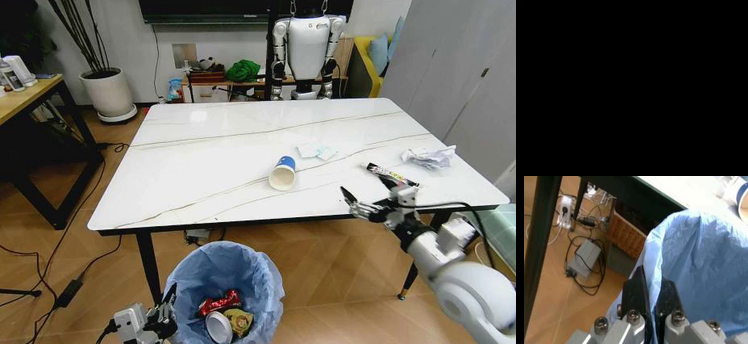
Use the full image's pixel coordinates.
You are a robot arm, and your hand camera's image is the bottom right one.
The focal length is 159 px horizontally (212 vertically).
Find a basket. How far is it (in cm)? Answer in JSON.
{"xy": [624, 236], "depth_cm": 109.5}
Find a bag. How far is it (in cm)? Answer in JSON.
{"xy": [713, 270], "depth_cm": 20.7}
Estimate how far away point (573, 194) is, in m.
1.428
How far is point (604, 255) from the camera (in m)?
1.227
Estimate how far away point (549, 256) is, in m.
1.014
